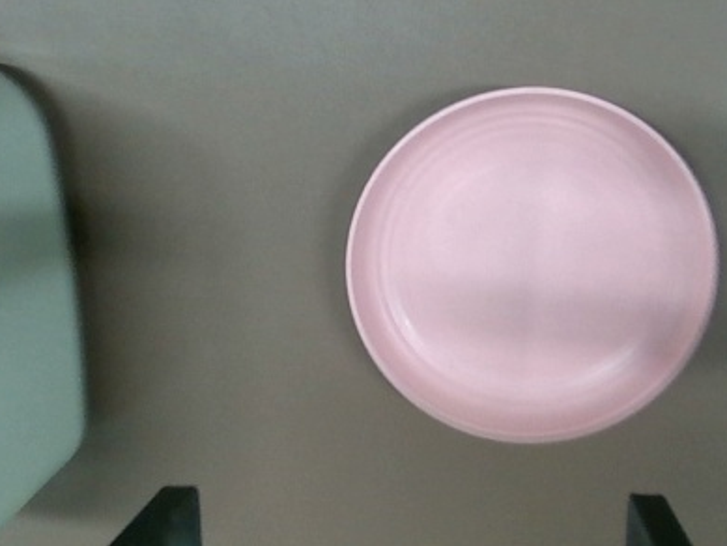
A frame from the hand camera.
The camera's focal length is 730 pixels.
Estimate depth: the surface at 339,335.
43.4 centimetres

quick q: the surface at 378,472 under 20 centimetres from the cam?
No

Report the depth value at the surface at 397,186.
39.2 centimetres

How far is the surface at 90,219 from me, looking through this camera?
43.7 centimetres

Please give distance of the surface at 445,294 from the surface at 258,354.
11.9 centimetres

I'm wondering how far the surface at 15,260 is from the surface at 378,472.
23.4 centimetres

